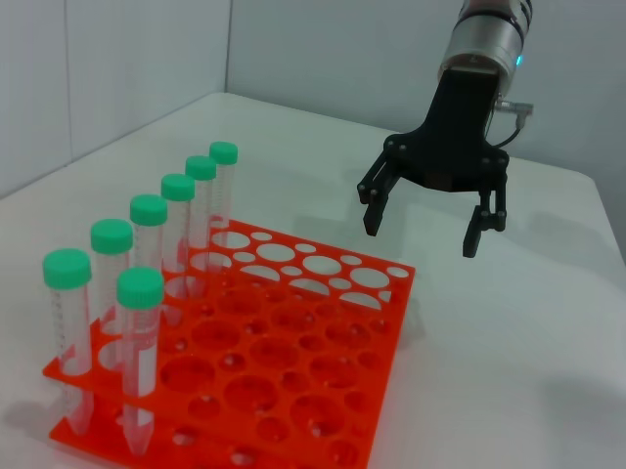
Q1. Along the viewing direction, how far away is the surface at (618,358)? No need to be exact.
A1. Approximately 479 millimetres.

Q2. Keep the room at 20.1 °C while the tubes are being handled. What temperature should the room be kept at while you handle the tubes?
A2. 20.1 °C

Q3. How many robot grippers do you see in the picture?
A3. Just one.

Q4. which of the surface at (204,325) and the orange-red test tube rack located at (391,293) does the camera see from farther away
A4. The orange-red test tube rack located at (391,293).

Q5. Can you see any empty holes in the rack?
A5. Yes, many of its holes are empty.

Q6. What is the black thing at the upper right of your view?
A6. A robot gripper.

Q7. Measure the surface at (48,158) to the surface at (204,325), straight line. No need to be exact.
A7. Approximately 335 millimetres.

